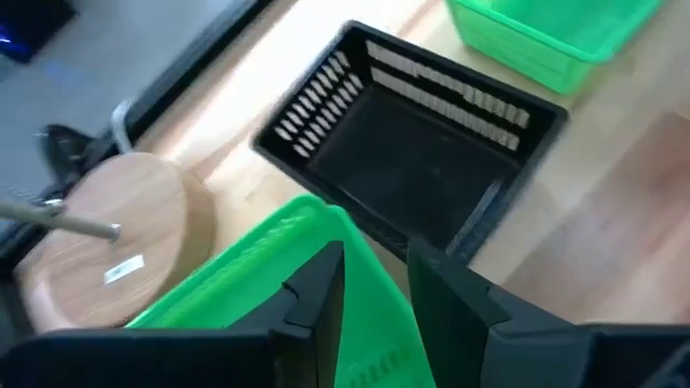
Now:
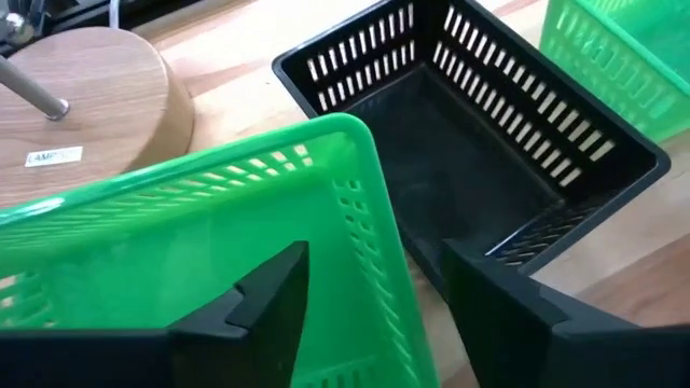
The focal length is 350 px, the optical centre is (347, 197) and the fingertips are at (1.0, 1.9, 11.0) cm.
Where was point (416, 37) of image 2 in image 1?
[353, 69]
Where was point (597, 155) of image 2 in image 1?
[523, 122]
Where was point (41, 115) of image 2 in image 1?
[102, 242]
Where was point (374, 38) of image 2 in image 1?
[319, 87]
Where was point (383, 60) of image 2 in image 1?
[335, 99]
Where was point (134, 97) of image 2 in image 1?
[161, 203]
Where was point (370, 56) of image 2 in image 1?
[323, 102]
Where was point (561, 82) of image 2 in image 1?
[470, 77]
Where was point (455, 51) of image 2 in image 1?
[386, 70]
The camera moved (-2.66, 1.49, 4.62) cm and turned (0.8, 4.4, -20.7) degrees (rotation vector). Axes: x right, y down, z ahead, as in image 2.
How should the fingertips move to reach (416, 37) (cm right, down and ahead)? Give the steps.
Match in image 1: (353, 69)
Lens distortion: small
Corrected for the turn = (353, 69) rotated by (-0.8, -4.4, 20.7) degrees = (370, 80)
Shift in x = 370 - 416 = -46 px
Pixels from centre = 370 - 347 = 23 px
Depth = (focal length * move right - pixels from centre * move ahead) / shift = (350 * (-2.66) - 23 * 4.62) / (-46) = (-931 - 106.26) / (-46) = -1037.26 / (-46) = 22.5 cm
Right of the camera = (x - centre x) * depth / focal length = (416 - 347) * 22.5 / 350 = 4.4 cm
Down from the camera = (y - centre y) * depth / focal length = (37 - 197) * 22.5 / 350 = -10.3 cm
From the fingertips = (right, down, depth) - fingertips = (4.4, -10.3, 22.5) - (1.0, 1.9, 11.0) = (3.4, -12.2, 11.5) cm
Between the fingers? no
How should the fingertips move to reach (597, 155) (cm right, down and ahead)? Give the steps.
Match in image 1: (523, 122)
Lens distortion: small
Corrected for the turn = (523, 122) rotated by (-0.8, -4.4, 20.7) degrees = (504, 189)
Shift in x = 504 - 597 = -93 px
Pixels from centre = 504 - 347 = 157 px
Depth = (focal length * move right - pixels from centre * move ahead) / shift = (350 * (-2.66) - 157 * 4.62) / (-93) = (-931 - 725.34) / (-93) = -1656.34 / (-93) = 17.8 cm
Right of the camera ~ 12.9 cm
Down from the camera ~ -2.1 cm
From the fingertips = (right, down, depth) - fingertips = (12.9, -2.1, 17.8) - (1.0, 1.9, 11.0) = (11.9, -4.0, 6.8) cm
Between the fingers? no
